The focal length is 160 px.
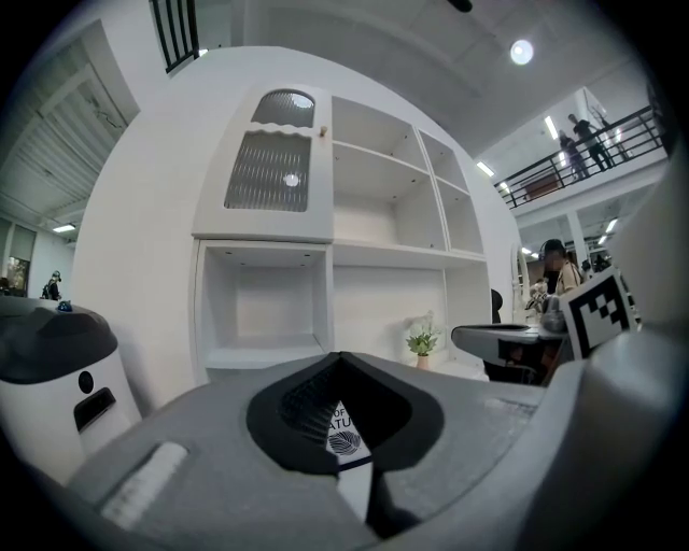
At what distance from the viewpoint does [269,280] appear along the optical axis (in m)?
0.534

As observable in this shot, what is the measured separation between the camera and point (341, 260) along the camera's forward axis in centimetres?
54.3

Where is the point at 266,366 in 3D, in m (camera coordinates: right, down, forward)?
(-0.151, 0.185, 0.282)

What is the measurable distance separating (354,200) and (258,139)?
17.84 inches

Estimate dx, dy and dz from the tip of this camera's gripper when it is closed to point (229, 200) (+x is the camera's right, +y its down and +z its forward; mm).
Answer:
(-247, -210, 179)

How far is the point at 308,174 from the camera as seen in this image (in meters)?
0.352

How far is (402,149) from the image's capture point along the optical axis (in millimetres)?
655

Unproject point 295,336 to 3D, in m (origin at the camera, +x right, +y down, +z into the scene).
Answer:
(-0.154, 0.207, 0.509)

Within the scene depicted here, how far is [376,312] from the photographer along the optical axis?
65.2 centimetres

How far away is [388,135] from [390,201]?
1.123 ft

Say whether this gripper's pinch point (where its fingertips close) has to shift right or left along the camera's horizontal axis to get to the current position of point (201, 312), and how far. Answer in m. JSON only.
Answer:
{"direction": "left", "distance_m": 0.287}

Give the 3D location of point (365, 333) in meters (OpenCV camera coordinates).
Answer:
(0.093, 0.236, 0.624)

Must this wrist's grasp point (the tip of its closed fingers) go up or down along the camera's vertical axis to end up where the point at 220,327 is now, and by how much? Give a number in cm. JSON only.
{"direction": "down", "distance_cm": 8.3}

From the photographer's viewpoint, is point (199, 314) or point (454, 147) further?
point (454, 147)

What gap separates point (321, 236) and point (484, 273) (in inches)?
28.32

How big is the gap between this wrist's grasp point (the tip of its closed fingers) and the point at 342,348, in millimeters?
529

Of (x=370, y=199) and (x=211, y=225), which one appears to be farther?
(x=370, y=199)

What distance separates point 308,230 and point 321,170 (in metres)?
0.171

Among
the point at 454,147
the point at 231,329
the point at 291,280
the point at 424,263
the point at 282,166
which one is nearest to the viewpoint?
the point at 282,166

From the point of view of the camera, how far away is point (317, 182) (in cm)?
35.4

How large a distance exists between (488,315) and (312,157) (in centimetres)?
88.2

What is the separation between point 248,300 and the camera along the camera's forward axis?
504mm

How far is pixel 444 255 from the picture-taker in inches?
19.12

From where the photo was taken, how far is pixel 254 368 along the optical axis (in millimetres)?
275

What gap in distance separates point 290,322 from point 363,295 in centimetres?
29.7

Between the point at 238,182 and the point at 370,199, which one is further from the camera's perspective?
the point at 370,199

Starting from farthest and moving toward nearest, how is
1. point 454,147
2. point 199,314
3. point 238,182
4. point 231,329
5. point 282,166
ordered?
point 454,147 > point 231,329 > point 282,166 > point 238,182 > point 199,314
